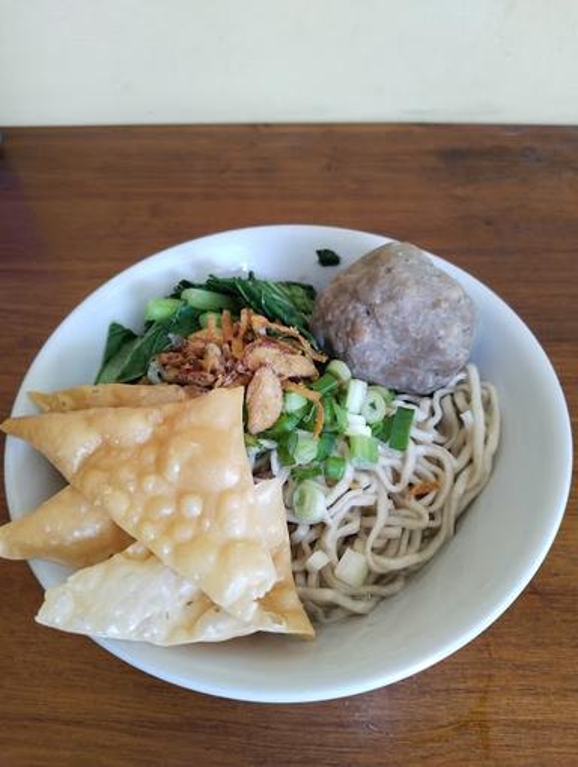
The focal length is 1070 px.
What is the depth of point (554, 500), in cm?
34.9
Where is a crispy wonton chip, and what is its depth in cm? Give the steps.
Location: (172, 597)
Endpoints: (36, 615), (292, 579)
Size in the image = √((292 - 36)² + (615 - 579)²) = 259 px
Actual size ≈ 8.0 cm
Distance from the camera = focal length · actual size / size in the image = 1070 · 8.0 / 259 = 33.1 cm
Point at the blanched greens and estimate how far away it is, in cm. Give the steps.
Location: (193, 316)
Endpoints: (104, 351), (310, 286)
Size in the image = √((310 - 104)² + (351 - 286)²) = 216 px
Actual size ≈ 8.4 cm
Distance from the camera = focal length · actual size / size in the image = 1070 · 8.4 / 216 = 41.6 cm
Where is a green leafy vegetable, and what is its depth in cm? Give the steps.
Location: (264, 298)
Endpoints: (181, 280), (312, 310)
Size in the image = √((312 - 181)² + (310 - 280)²) = 134 px
Actual size ≈ 5.2 cm
Distance from the camera = focal length · actual size / size in the image = 1070 · 5.2 / 134 = 41.5 cm
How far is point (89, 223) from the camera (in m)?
0.522
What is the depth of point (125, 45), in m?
0.530
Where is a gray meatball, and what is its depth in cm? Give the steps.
Location: (396, 319)
Endpoints: (325, 289), (468, 352)
Size in the image = √((468 - 325)² + (352 - 289)²) = 156 px
Actual size ≈ 5.7 cm
Distance from the camera = focal length · actual size / size in the image = 1070 · 5.7 / 156 = 39.1 cm
